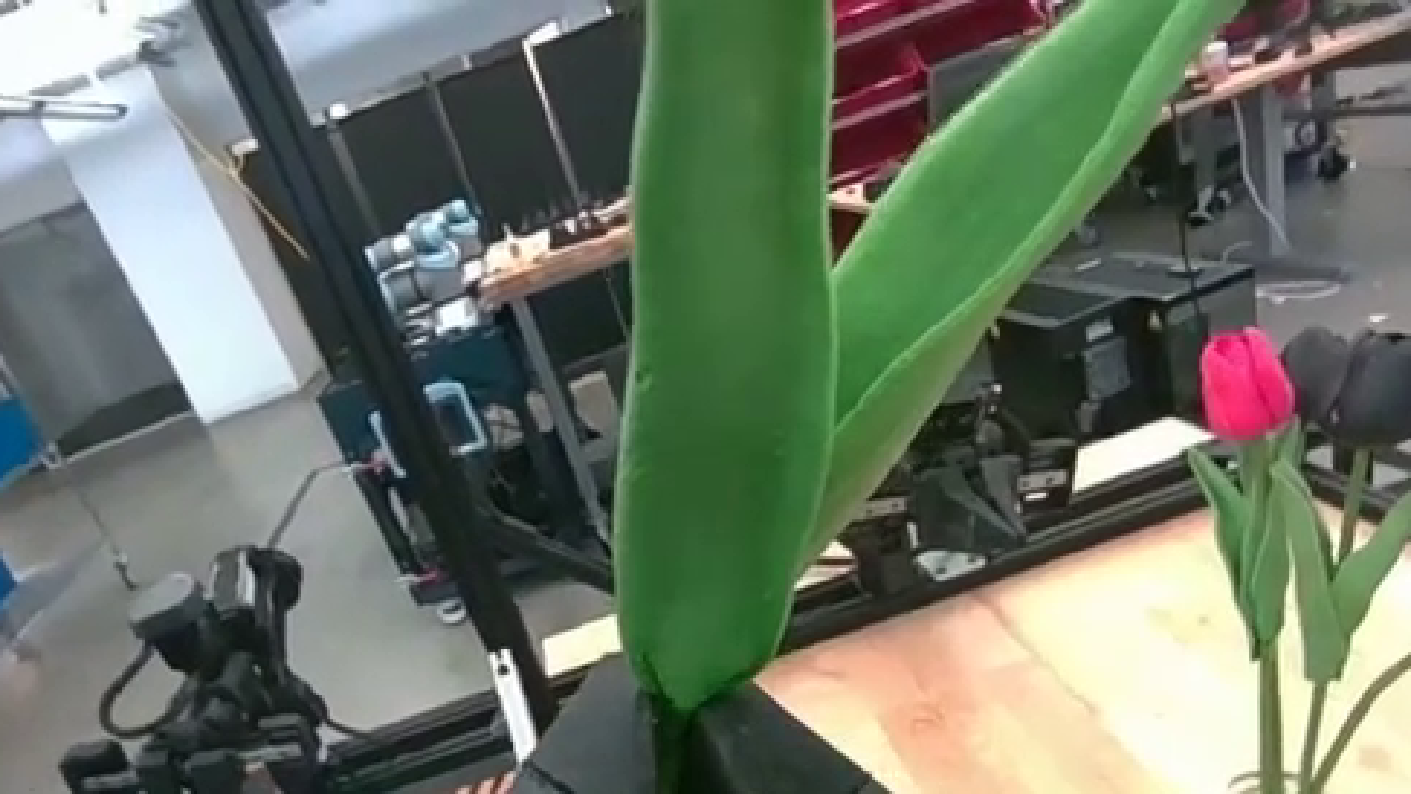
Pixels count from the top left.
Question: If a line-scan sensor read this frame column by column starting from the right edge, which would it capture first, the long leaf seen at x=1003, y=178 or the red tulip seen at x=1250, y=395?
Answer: The red tulip

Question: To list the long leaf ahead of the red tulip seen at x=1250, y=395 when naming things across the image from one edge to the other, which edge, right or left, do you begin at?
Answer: Left

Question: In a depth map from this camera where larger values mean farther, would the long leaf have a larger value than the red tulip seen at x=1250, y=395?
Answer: No

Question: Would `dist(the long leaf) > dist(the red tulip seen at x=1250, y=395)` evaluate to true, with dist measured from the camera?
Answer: No

